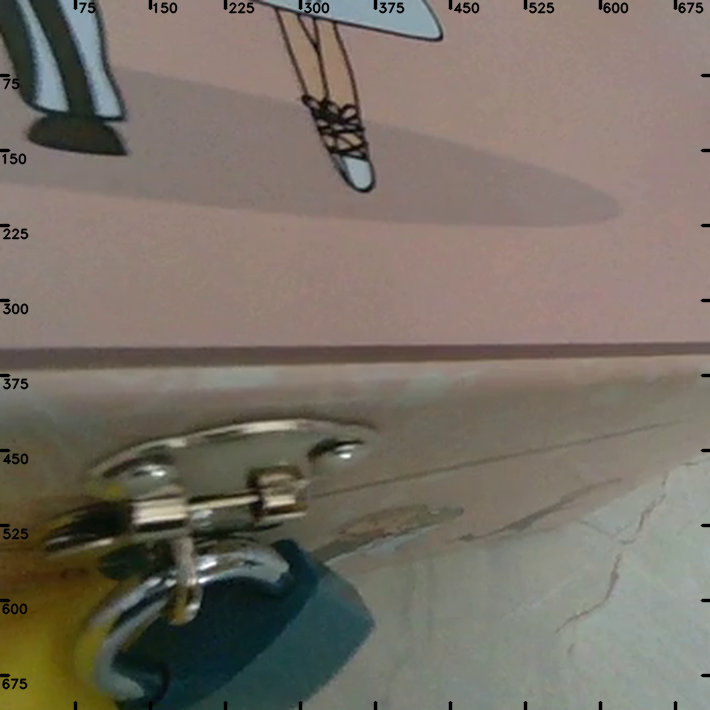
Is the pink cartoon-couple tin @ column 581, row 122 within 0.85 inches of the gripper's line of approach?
no
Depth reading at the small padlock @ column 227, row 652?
3.3 inches
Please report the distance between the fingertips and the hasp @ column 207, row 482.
1.4 inches
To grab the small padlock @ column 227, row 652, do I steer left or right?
left
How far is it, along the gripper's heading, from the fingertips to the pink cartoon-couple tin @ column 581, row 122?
1.5 inches
